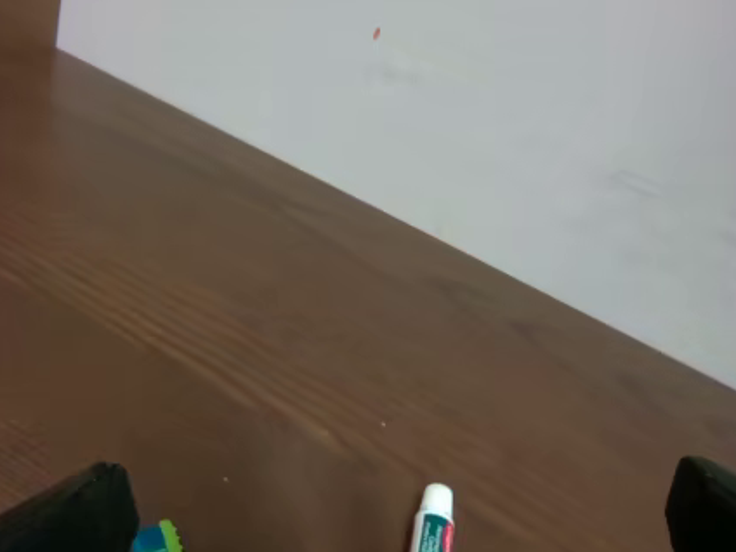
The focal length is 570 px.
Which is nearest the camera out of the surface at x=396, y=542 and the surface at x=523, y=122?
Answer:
the surface at x=396, y=542
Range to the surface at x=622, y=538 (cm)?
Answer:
about 35.0 cm
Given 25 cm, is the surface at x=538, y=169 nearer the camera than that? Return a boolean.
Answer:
false
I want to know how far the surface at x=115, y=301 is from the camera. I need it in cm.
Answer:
about 36.3 cm
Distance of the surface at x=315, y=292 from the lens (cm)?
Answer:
about 45.3 cm
